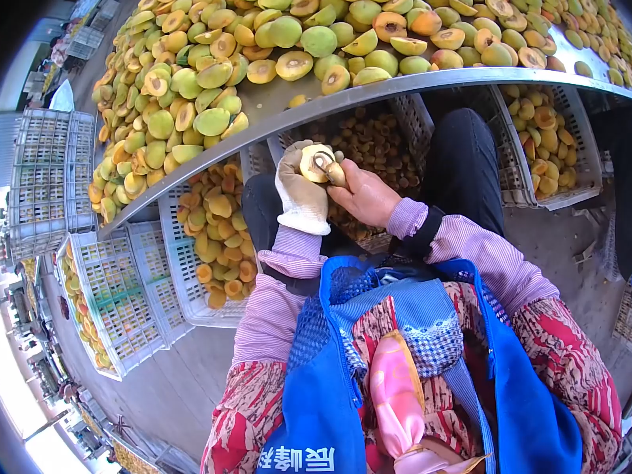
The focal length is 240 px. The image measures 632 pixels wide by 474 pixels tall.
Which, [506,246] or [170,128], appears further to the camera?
[170,128]

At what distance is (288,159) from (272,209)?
0.074m

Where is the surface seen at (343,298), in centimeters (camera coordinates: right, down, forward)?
(3.7, 8.3, 32.1)

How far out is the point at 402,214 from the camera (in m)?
0.270

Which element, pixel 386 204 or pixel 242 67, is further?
pixel 242 67

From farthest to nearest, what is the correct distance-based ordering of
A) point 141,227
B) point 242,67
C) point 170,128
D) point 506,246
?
point 141,227 → point 170,128 → point 242,67 → point 506,246

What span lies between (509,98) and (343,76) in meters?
0.471

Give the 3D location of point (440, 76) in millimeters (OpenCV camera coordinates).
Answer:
(177, -241, 265)

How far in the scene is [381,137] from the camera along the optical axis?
2.265ft

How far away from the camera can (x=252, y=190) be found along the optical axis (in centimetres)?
35.6

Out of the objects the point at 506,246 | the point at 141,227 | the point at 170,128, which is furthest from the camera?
the point at 141,227

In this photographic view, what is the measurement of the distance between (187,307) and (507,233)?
111.8cm

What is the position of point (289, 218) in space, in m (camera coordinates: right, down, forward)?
(-0.035, -0.024, 0.320)

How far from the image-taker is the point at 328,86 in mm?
331

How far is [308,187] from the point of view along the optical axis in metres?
0.323

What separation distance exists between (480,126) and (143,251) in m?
1.044

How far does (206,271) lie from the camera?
2.468 ft

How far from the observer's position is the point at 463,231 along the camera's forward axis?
0.796ft

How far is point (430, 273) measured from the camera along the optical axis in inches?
11.59

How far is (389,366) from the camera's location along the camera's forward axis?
15.6 centimetres

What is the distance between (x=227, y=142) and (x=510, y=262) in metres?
0.444

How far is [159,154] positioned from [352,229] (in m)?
0.577

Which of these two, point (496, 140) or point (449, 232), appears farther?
point (496, 140)
